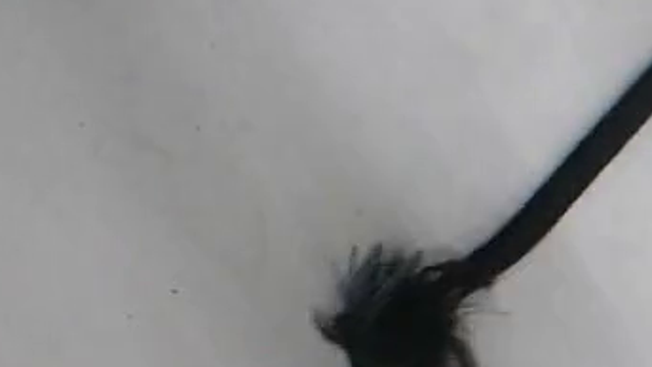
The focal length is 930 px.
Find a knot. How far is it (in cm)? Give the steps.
Location: (398, 320)
Opposite edges: (341, 283), (470, 352)
Size in pixels = sqrt((470 - 341)^2 + (352 - 283)^2) = 146 px
Physical size: about 3.1 cm
Depth = focal length * physical size / size in pixels = 930 * 3.1 / 146 = 19.7 cm
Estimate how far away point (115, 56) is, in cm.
19.2
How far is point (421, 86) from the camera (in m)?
0.19
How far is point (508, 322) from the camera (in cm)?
19.7
